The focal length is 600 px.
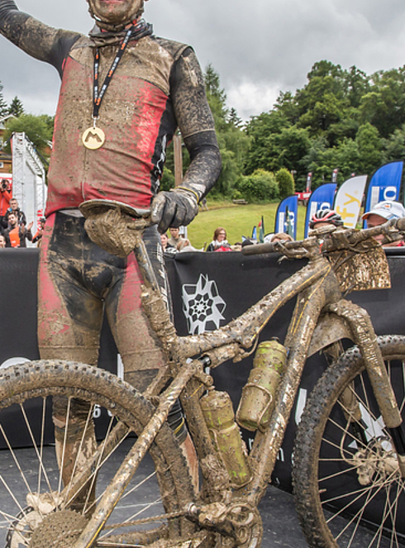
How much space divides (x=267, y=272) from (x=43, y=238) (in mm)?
1724

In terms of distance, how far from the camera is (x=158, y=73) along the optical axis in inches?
94.3

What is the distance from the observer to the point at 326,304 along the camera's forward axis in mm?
2504

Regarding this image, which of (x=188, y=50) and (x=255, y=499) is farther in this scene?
(x=188, y=50)

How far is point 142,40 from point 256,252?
1.10m

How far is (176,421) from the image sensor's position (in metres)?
2.32

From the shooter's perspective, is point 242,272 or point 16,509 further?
point 242,272

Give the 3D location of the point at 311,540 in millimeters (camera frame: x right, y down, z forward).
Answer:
(410, 1008, 2295)

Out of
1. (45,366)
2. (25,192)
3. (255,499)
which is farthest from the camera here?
(25,192)

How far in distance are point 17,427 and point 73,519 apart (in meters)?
3.03

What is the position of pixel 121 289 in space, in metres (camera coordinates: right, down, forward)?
(-0.31, 0.06, 2.29)

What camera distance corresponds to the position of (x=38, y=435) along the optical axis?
466 centimetres

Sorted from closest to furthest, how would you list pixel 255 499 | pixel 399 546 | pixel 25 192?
1. pixel 255 499
2. pixel 399 546
3. pixel 25 192

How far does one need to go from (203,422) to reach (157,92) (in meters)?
1.28

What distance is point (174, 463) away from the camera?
185 centimetres

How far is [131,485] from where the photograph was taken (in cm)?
379

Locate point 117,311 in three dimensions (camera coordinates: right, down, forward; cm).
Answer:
(-32, 14, 228)

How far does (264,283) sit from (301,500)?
66.8 inches

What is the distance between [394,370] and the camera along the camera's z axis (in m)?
2.96

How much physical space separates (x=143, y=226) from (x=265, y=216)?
54491 mm

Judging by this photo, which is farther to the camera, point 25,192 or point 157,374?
point 25,192

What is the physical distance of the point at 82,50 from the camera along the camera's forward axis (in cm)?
245

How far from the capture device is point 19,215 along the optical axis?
52.1ft
